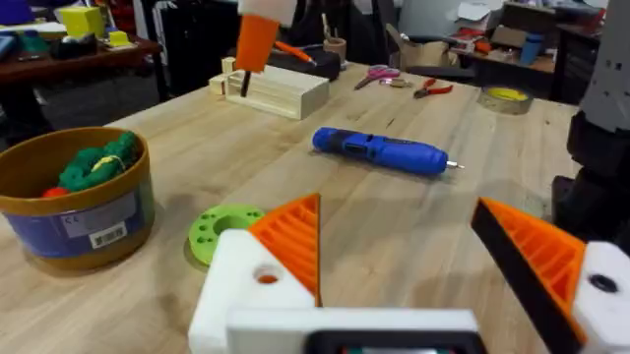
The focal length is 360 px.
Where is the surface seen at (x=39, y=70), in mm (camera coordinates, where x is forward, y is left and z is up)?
(1194, 908, 369)

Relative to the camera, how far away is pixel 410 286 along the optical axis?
1.178 ft

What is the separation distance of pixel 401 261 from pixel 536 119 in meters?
0.56

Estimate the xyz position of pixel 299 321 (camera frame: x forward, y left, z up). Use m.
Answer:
(0.103, 0.004, -0.040)

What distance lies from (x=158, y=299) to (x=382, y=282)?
216mm

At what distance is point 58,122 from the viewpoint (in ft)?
8.33

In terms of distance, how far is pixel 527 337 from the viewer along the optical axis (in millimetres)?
317

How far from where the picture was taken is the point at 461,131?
67.2 centimetres

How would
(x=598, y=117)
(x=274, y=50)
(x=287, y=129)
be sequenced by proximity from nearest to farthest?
(x=598, y=117), (x=287, y=129), (x=274, y=50)

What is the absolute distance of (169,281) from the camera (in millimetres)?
350

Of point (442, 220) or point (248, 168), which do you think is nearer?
point (442, 220)

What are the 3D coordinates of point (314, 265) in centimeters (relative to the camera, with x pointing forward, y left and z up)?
(15.0, -0.1, -3.5)

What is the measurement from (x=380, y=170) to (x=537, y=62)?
5.651ft

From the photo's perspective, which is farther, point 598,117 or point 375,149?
point 375,149

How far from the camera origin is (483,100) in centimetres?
78.1

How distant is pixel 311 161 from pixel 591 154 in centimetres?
34.2

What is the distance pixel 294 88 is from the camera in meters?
0.68

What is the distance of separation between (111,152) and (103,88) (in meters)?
3.29

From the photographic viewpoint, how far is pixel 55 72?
4.042ft

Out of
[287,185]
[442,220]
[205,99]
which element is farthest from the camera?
[205,99]

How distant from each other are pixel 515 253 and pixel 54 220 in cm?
34.3

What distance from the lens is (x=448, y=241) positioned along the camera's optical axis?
0.42 meters
